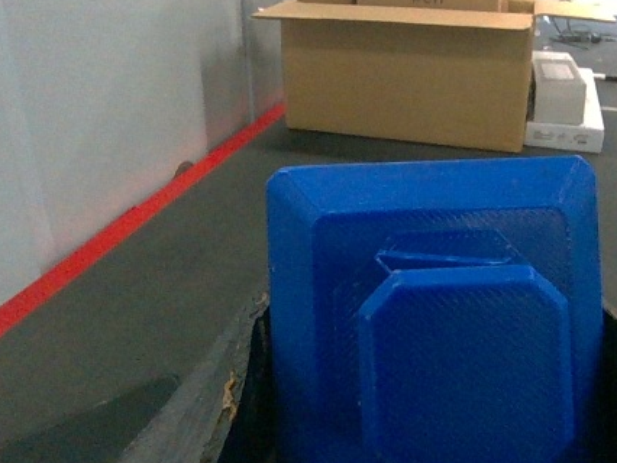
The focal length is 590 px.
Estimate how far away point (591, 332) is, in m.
0.078
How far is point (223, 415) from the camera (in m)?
0.065
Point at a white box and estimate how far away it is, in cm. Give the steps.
Position in the image: (559, 86)
Edges: (535, 88), (585, 89)
Span in pixels = sqrt((585 - 535)^2 + (89 - 88)^2) = 50 px
Physical span: about 8.8 cm
Distance from the camera = focal length * physical span / span in pixels = 590 * 8.8 / 50 = 103.8 cm
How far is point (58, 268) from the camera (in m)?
0.715
